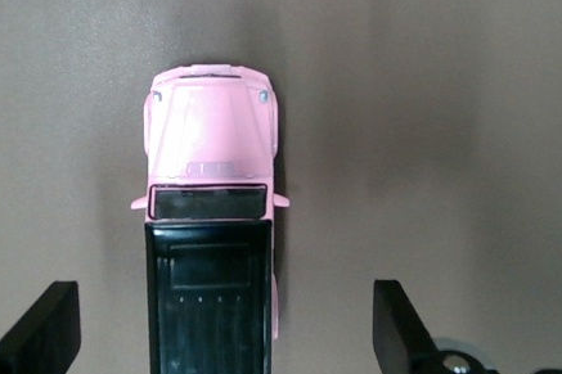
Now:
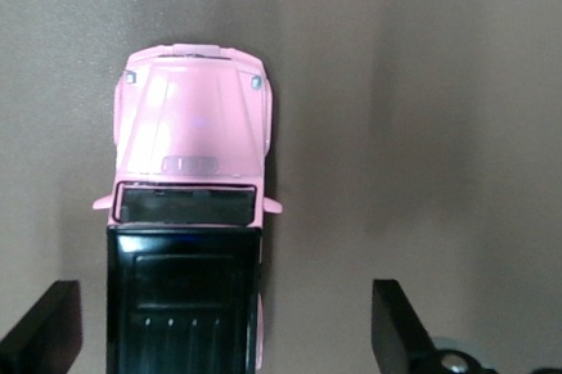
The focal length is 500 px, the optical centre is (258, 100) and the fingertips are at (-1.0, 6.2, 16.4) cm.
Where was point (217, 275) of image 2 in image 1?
[236, 260]
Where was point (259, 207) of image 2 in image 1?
[269, 202]
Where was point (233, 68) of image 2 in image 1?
[243, 85]
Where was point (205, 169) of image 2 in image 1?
[223, 171]
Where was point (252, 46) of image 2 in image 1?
[260, 61]
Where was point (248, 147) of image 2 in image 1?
[259, 151]
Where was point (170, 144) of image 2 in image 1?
[192, 152]
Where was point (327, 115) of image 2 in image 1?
[327, 115]
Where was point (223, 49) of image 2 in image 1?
[234, 68]
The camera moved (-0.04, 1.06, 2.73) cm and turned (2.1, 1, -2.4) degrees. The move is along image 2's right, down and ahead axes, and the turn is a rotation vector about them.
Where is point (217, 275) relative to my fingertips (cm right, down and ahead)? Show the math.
In image 1: (236, 260)
Lens distortion: small
With the camera's turn undone = (236, 260) rotated by (-2.1, -1, 2.4) degrees = (220, 279)
Disparity in y = 279 - 275 = 4 px, too small to triangulate
Depth by eye ≈ 13.8 cm
Right of the camera = (x - centre x) · depth / focal length = (217 - 258) · 13.8 / 500 = -1.1 cm
Down from the camera = (y - centre y) · depth / focal length = (275 - 100) · 13.8 / 500 = 4.8 cm
From the fingertips = (right, down, depth) - fingertips = (-1.1, 4.8, 13.8) - (-1.0, 6.2, 16.4) = (-0.1, -1.4, -2.6) cm
Between the fingers? maybe
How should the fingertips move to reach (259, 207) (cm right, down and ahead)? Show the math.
In image 1: (269, 202)
Lens distortion: small
With the camera's turn undone = (269, 202) rotated by (-2.1, -1, 2.4) degrees = (256, 221)
Disparity in y = 221 - 207 = 14 px
Pixels from centre = 221 - 100 = 121 px
Depth = (focal length · move down - pixels from centre · move ahead) / disparity = (500 · 1.06 - 121 · 2.73) / 14 = (530 - 330.33) / 14 = 199.67 / 14 = 14.3 cm
Right of the camera = (x - centre x) · depth / focal length = (259 - 258) · 14.3 / 500 = 0.0 cm
Down from the camera = (y - centre y) · depth / focal length = (207 - 100) · 14.3 / 500 = 3.1 cm
From the fingertips = (right, down, depth) - fingertips = (0.0, 3.1, 14.3) - (-1.0, 6.2, 16.4) = (1.0, -3.1, -2.1) cm
Between the fingers? no
